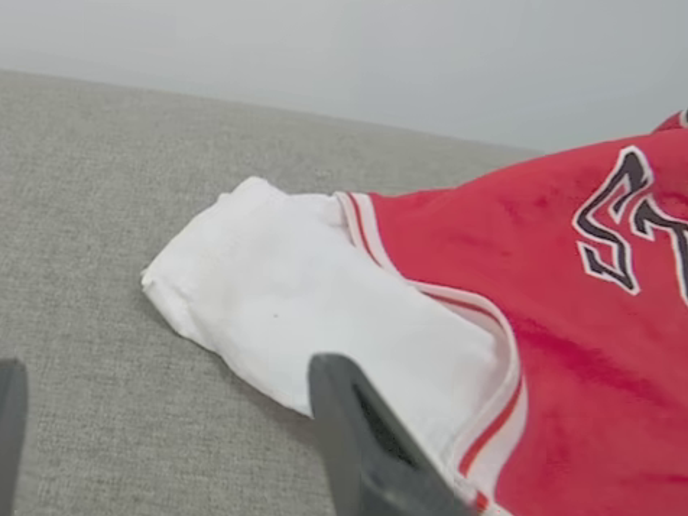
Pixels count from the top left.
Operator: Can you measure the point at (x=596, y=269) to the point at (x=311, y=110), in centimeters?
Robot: approx. 32.8 cm
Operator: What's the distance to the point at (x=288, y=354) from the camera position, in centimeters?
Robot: approx. 22.8 cm
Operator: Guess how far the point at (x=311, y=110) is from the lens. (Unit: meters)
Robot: approx. 0.590 m
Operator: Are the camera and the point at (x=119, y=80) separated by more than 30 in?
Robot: no
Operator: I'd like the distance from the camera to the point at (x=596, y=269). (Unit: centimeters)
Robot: approx. 31.3 cm
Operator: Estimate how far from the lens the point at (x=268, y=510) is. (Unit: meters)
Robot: approx. 0.205 m
